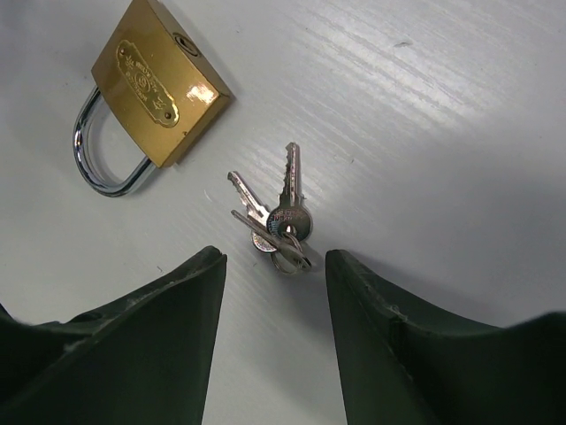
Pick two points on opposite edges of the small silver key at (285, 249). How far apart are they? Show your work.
Actual size ~ 3.9 cm
Endpoints: (246, 217), (310, 269)
Size in the image = sqrt((310 - 246)**2 + (269 - 217)**2) = 82 px
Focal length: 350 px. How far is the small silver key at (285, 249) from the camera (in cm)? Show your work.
Distance from the camera = focal length * actual size / size in the image = 350 * 3.9 / 82 = 16.6 cm
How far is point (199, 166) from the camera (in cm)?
17.4
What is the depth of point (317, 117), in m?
0.14
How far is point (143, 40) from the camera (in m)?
0.16
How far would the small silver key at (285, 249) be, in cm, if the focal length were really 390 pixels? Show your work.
Distance from the camera = focal length * actual size / size in the image = 390 * 3.9 / 82 = 18.5 cm
